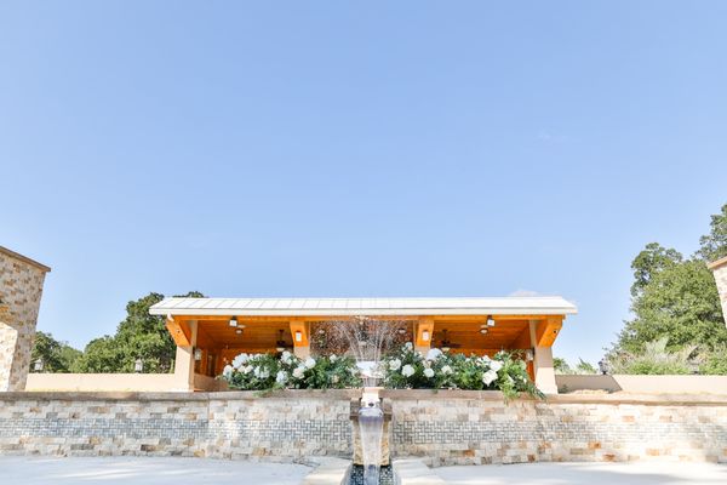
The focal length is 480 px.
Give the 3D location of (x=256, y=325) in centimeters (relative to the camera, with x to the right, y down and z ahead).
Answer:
(-276, 213, 1238)

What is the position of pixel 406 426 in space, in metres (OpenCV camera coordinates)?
(0.55, 2.34, 6.14)

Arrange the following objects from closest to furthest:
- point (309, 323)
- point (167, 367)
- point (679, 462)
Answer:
point (679, 462)
point (309, 323)
point (167, 367)

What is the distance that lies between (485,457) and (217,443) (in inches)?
137

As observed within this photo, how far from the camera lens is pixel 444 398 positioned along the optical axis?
20.7 feet

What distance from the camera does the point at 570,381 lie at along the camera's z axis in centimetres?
1256

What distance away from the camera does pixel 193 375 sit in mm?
11477

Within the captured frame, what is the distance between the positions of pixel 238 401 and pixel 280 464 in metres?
1.11

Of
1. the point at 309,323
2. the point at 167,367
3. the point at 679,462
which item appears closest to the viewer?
the point at 679,462

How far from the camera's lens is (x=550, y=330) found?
10852mm

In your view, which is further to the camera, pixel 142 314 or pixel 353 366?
pixel 142 314

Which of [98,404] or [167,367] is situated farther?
[167,367]

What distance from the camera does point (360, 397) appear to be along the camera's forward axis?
6207 millimetres

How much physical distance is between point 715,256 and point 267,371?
34.0m

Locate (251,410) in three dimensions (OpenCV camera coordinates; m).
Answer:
(-1.49, 2.23, 6.39)

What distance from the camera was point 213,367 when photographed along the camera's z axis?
14.5 m

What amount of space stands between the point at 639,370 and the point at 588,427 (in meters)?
10.0

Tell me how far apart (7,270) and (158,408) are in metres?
7.23

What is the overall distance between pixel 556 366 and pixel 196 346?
16.8 meters

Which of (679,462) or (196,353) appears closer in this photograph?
(679,462)

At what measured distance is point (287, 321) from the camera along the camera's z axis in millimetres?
11727

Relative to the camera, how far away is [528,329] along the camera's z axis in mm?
11938

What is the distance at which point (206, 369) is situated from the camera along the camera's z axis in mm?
13602
